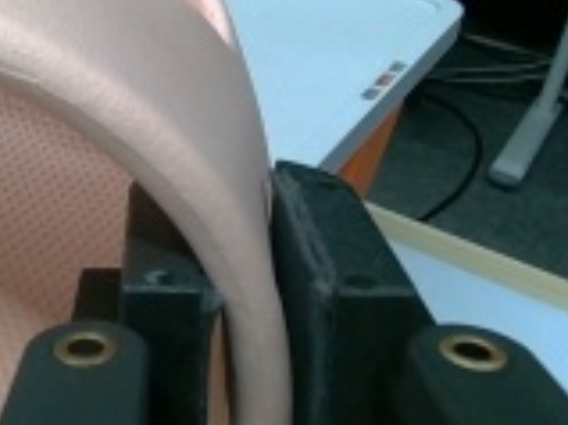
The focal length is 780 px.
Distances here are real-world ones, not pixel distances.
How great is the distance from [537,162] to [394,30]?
1.659 metres

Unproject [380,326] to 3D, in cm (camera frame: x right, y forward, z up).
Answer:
(0.9, 7.7, -1.1)

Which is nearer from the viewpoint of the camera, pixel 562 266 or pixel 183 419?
pixel 183 419

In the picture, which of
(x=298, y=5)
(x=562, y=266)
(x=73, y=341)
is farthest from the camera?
(x=562, y=266)

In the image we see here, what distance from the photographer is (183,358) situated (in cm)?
7.6

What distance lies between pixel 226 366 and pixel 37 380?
0.091 feet

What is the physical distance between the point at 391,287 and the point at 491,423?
1.7cm

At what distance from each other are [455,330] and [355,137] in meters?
0.189

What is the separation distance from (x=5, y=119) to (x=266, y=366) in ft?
0.349

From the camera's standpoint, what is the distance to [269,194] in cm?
10.0

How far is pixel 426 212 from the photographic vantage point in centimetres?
170.2

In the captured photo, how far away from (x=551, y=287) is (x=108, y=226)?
0.399 metres

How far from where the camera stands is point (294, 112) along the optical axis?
26.4cm

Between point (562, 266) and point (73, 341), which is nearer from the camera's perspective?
point (73, 341)

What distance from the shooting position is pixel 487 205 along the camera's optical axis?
1.751 m

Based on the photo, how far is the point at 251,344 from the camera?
83mm

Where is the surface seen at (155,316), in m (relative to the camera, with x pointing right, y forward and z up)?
(-0.013, 0.075, -0.010)

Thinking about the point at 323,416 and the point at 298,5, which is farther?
the point at 298,5

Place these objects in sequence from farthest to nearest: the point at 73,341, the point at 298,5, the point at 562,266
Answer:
the point at 562,266, the point at 298,5, the point at 73,341

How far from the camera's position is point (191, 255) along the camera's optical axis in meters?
0.082

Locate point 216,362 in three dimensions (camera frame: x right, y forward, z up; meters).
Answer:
(-0.008, 0.087, -0.016)

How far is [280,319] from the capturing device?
0.085 m

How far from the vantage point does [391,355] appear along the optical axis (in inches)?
3.05
